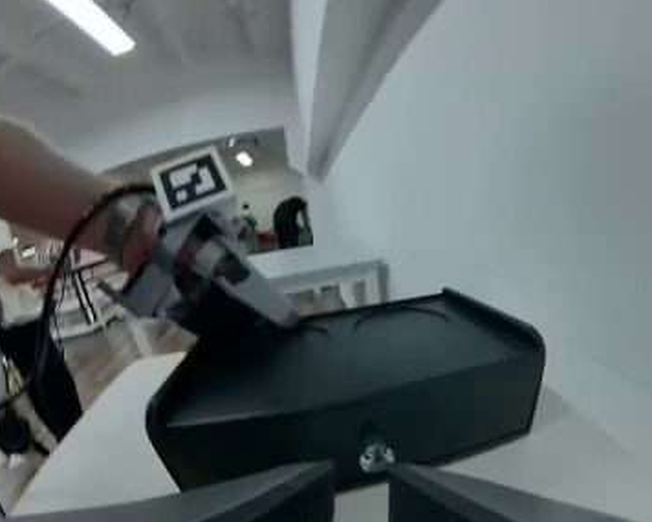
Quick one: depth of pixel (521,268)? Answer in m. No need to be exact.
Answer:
0.32m.
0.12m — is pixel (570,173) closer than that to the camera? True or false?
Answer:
False.
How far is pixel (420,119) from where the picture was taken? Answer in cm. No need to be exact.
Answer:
56cm.
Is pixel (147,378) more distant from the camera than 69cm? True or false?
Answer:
False.
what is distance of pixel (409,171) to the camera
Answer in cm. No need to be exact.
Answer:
67cm.
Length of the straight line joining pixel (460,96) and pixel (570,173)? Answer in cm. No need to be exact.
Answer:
24cm.
